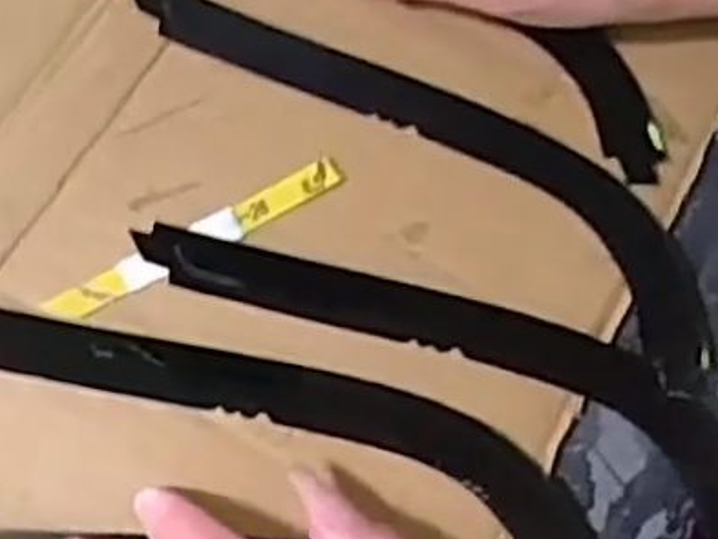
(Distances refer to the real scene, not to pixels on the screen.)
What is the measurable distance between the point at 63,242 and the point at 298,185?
7.4 centimetres

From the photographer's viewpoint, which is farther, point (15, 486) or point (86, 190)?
point (86, 190)

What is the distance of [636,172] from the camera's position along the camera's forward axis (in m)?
0.345

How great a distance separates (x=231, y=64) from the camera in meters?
0.333

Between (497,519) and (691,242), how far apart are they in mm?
112

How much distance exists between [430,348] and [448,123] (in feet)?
0.241

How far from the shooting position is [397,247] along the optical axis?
1.069 feet

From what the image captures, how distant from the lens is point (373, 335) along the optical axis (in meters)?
0.314

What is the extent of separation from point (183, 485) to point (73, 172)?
0.100 meters

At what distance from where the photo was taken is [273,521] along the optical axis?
11.56 inches

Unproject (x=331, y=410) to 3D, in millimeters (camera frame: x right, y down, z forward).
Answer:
(-8, 40, 306)

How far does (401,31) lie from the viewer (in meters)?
0.348

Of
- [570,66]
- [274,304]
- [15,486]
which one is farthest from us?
[570,66]

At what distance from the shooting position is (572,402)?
323mm

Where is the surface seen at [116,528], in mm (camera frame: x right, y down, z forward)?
(-67, 72, 285)

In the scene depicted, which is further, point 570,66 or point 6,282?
point 570,66

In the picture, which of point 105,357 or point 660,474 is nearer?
point 105,357

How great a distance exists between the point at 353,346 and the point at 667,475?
10.0 centimetres

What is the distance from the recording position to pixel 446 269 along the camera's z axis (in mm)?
327

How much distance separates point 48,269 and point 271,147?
0.078 m

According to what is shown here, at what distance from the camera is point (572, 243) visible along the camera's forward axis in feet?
1.105

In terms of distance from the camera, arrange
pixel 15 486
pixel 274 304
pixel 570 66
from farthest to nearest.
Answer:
pixel 570 66 > pixel 274 304 > pixel 15 486

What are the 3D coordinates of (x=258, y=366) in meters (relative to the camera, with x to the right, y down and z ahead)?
(-0.030, 0.028, 0.306)
